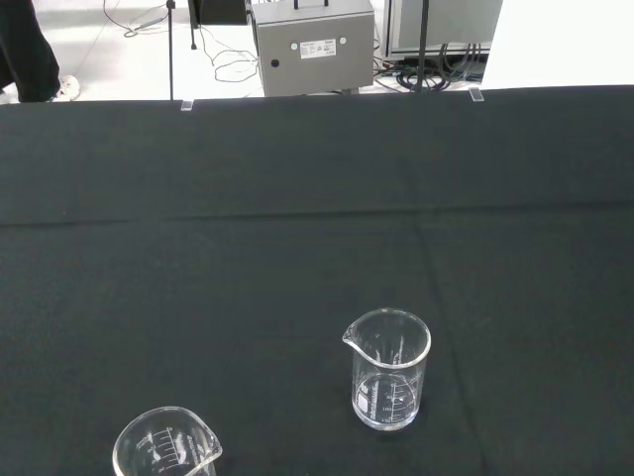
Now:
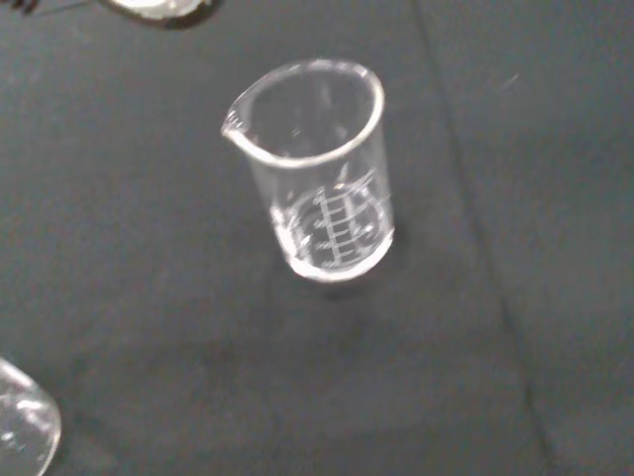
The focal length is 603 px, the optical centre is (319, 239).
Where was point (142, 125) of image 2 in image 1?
[256, 312]
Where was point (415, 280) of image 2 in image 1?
[432, 436]
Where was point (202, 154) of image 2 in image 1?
[297, 338]
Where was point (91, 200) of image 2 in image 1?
[227, 359]
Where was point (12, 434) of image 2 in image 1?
out of view
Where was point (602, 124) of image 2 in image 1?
[538, 356]
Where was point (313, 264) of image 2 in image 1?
[375, 419]
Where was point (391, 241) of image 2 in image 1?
[417, 411]
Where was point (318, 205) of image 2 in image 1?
[392, 387]
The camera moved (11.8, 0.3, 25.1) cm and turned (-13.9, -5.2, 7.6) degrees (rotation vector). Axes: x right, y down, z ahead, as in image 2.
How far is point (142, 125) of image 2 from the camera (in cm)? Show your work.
Same point in image 1: (256, 312)
Lens distortion: small
Without the rotation = (256, 312) rotated by (13.9, 5.2, -7.6) degrees = (312, 169)
Disparity in x = 312 - 142 = 170 px
Pixels from centre = 312 - 319 = -7 px
Depth = (focal length * move right - pixels from centre * move ahead) / disparity = (603 * 11.8 - (-7) * 25.1) / 170 = (7115.4 - (-175.7)) / 170 = 7291.1 / 170 = 42.9 cm
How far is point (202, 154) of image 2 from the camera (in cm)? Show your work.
Same point in image 1: (297, 338)
Lens distortion: small
Without the rotation = (297, 338) rotated by (13.9, 5.2, -7.6) degrees = (355, 189)
Disparity in x = 355 - 202 = 153 px
Pixels from centre = 355 - 319 = 36 px
Depth = (focal length * move right - pixels from centre * move ahead) / disparity = (603 * 11.8 - 36 * 25.1) / 153 = (7115.4 - 903.6) / 153 = 6211.8 / 153 = 40.6 cm
